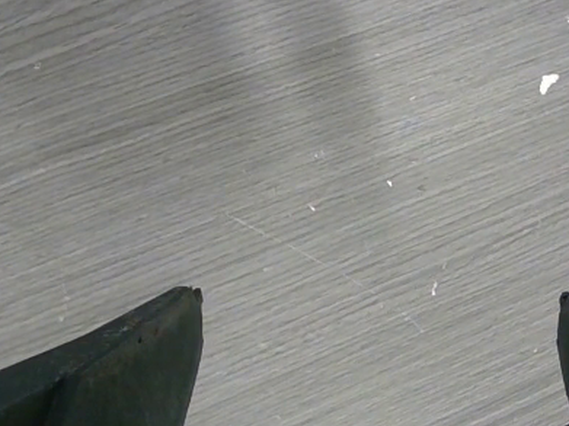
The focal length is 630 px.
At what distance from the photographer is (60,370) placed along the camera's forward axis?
0.099 meters

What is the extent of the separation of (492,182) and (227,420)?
16.1 cm

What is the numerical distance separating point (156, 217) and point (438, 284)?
128 millimetres

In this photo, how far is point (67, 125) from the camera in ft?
0.788

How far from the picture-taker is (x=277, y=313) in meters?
0.277

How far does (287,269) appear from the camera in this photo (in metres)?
0.271

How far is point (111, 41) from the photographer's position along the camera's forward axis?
233 mm

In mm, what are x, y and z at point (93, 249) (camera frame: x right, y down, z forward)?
(-72, 14, 256)

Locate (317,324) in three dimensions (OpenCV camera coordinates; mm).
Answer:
(16, 50, 282)

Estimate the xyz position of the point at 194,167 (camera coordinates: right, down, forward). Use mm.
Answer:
(-34, -17, 252)

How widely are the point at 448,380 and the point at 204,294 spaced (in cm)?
12.9

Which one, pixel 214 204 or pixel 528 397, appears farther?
pixel 528 397

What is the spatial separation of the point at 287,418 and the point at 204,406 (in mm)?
39

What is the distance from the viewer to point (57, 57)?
0.232m

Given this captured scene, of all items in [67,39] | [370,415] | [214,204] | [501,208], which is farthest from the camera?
[370,415]

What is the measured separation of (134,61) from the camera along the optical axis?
0.775ft

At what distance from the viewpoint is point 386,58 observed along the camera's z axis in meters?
0.249

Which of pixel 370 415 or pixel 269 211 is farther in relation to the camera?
pixel 370 415

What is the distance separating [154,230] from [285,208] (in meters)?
0.052

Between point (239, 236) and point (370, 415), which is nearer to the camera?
point (239, 236)

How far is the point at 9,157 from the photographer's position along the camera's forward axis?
0.241 meters

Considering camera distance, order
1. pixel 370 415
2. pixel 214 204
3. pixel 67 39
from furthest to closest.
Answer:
pixel 370 415 > pixel 214 204 > pixel 67 39

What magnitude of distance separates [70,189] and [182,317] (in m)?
0.126
